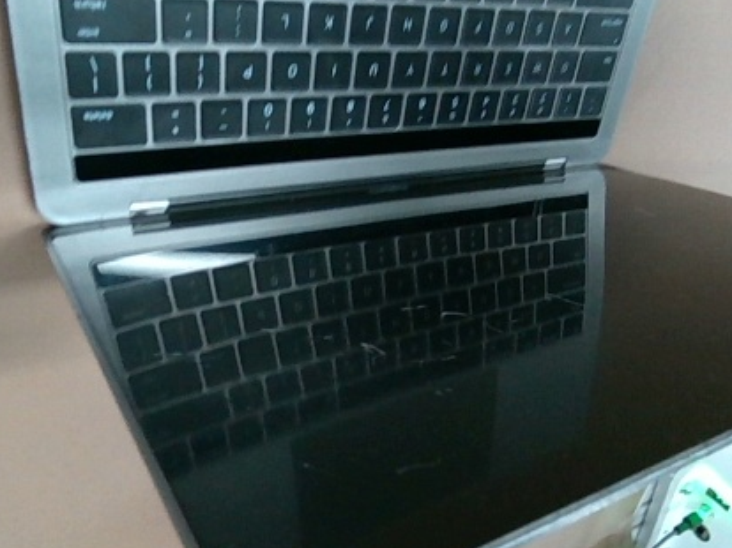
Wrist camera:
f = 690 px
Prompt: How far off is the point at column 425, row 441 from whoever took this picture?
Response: Approximately 5.6 inches

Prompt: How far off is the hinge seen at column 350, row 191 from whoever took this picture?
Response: Approximately 12.6 inches

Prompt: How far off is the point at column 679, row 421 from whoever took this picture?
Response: Approximately 5.9 inches

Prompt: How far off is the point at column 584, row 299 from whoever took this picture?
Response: Approximately 8.3 inches

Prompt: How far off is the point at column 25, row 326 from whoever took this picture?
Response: Approximately 10.8 inches

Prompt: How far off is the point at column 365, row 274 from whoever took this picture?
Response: Approximately 9.0 inches

